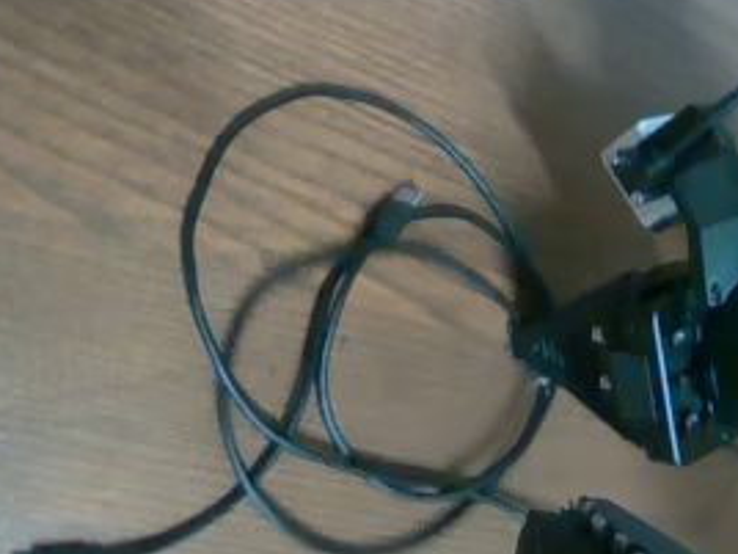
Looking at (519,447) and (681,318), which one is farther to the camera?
(519,447)

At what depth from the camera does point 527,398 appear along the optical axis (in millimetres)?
463

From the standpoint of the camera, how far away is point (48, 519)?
1.052ft

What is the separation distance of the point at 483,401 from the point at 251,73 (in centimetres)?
19.0

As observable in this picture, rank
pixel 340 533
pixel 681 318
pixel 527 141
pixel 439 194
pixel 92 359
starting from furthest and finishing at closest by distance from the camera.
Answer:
pixel 527 141, pixel 439 194, pixel 340 533, pixel 681 318, pixel 92 359

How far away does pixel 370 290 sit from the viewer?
414mm

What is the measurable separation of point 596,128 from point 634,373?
18.0 centimetres

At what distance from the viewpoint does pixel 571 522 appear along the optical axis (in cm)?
10.7

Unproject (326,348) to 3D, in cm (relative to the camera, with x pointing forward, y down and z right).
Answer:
(39.4, 3.1, -2.0)

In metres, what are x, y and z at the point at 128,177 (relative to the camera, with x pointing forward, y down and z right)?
(0.348, -0.040, -0.096)

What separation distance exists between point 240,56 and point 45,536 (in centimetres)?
21.2

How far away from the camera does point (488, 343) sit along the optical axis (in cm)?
45.2

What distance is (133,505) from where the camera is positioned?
0.341 metres

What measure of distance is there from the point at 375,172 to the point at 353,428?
116 millimetres

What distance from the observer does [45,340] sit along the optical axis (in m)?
0.324

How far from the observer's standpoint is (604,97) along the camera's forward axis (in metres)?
0.513

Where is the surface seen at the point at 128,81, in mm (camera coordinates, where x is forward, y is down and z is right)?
(351, -79, -98)

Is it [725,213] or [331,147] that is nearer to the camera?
[725,213]

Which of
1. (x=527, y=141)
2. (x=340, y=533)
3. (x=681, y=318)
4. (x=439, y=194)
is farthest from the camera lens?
(x=527, y=141)

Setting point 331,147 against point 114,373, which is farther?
point 331,147

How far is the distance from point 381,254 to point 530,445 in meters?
0.124

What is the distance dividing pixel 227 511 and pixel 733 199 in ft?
0.764

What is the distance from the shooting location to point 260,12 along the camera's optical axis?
38.9 cm
